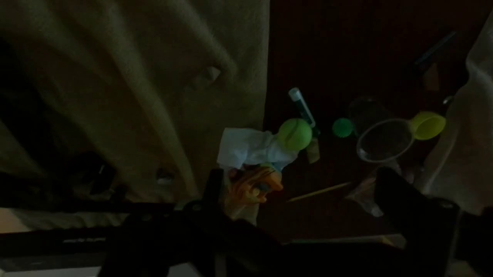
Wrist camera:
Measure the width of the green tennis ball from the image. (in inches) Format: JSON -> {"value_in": 2.6}
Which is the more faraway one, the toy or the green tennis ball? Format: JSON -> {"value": "toy"}
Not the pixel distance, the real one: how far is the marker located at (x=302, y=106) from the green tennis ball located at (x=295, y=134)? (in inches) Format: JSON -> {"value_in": 2.1}
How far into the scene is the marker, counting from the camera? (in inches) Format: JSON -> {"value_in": 20.3}
